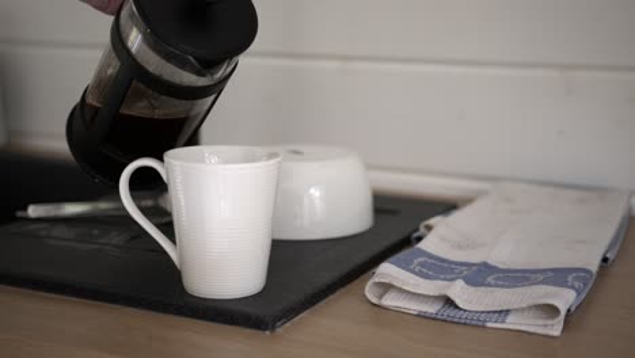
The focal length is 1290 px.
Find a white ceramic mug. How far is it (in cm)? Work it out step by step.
Pixel: (216, 216)
Endpoints: (197, 147), (236, 297)
Size in pixels = √((236 − 197)² + (297 − 147)²) = 155 px
True size ≈ 11.4 cm
Depth = focal length × true size ÷ size in pixels = 1290 × 11.4 ÷ 155 = 94.9 cm
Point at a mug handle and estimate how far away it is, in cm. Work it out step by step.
Pixel: (135, 208)
Endpoints: (132, 163), (179, 267)
Size in pixels = √((179 − 132)² + (267 − 163)²) = 114 px
True size ≈ 8.7 cm
Depth = focal length × true size ÷ size in pixels = 1290 × 8.7 ÷ 114 = 98.4 cm
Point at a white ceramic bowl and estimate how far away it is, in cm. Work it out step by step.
Pixel: (320, 193)
Endpoints: (280, 174), (372, 219)
Size in pixels = √((372 − 280)² + (219 − 174)²) = 102 px
True size ≈ 8.9 cm
Depth = focal length × true size ÷ size in pixels = 1290 × 8.9 ÷ 102 = 112.6 cm
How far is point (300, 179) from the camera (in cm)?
111.0
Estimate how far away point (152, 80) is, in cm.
97.0
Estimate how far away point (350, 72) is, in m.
1.378
